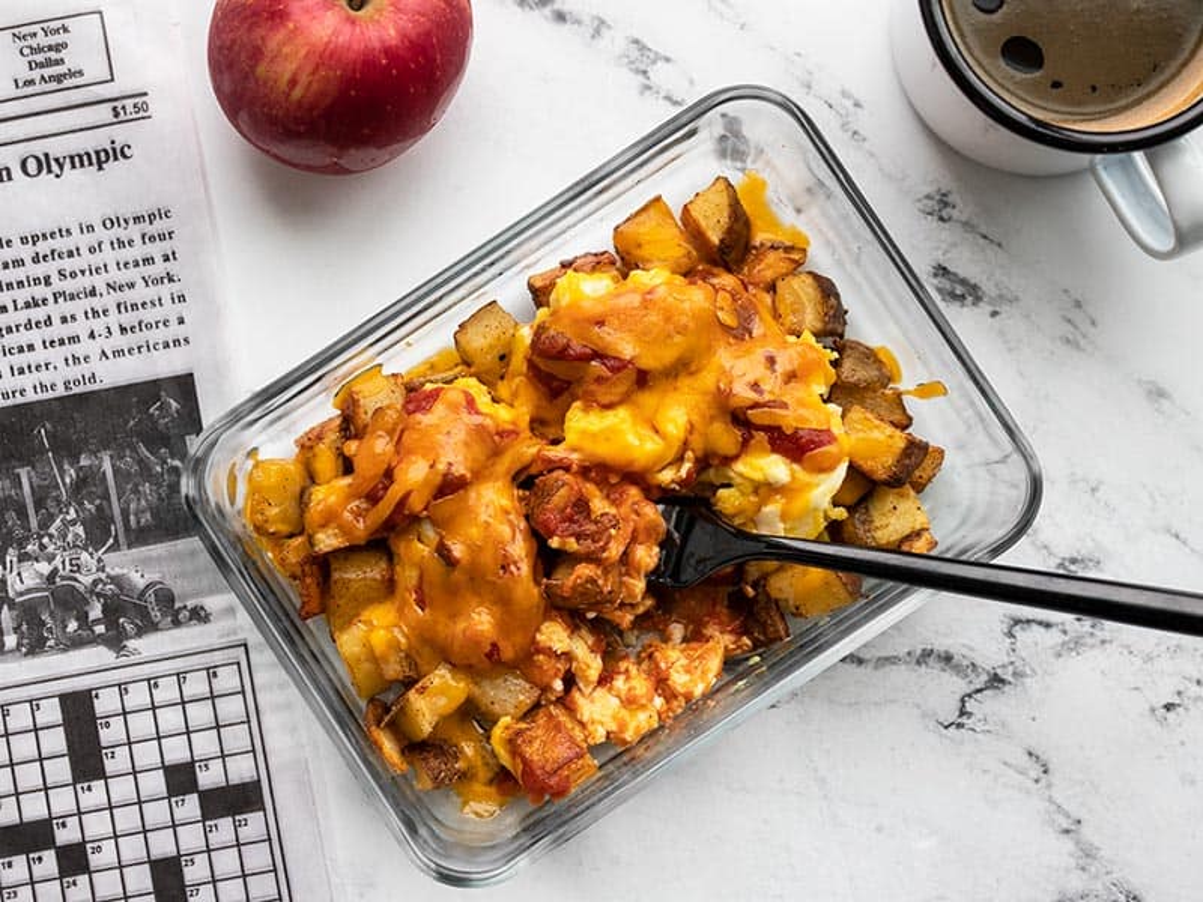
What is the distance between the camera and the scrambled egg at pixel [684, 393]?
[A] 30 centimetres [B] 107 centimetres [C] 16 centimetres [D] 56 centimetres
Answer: D
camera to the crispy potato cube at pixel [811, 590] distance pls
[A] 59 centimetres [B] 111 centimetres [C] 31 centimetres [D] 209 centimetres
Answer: A
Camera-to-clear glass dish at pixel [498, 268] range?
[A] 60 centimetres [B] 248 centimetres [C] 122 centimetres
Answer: A
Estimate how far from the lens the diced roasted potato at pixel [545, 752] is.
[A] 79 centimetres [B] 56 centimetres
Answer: B
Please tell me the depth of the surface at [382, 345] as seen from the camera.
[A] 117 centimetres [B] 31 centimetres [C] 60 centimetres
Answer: C
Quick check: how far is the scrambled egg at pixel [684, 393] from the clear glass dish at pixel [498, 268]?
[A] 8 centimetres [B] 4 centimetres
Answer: A
